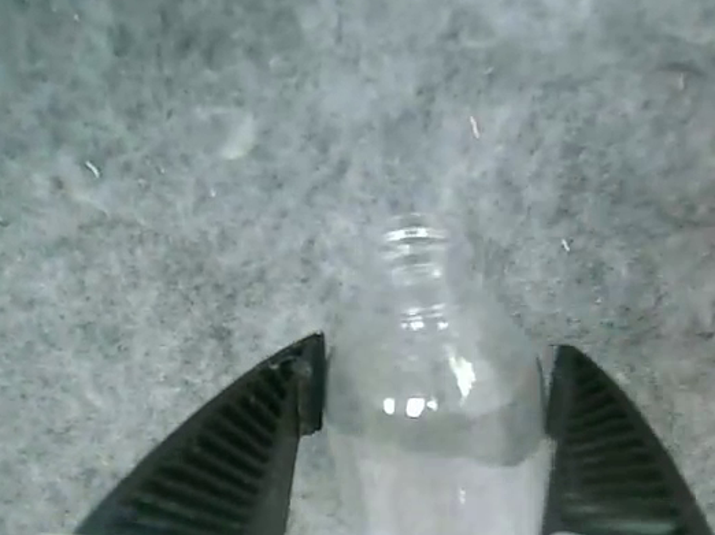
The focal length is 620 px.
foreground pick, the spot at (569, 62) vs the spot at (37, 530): spot at (569, 62)
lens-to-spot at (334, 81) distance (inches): 5
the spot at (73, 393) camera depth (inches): 6
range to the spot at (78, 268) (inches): 5
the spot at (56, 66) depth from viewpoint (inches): 5
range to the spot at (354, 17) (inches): 4
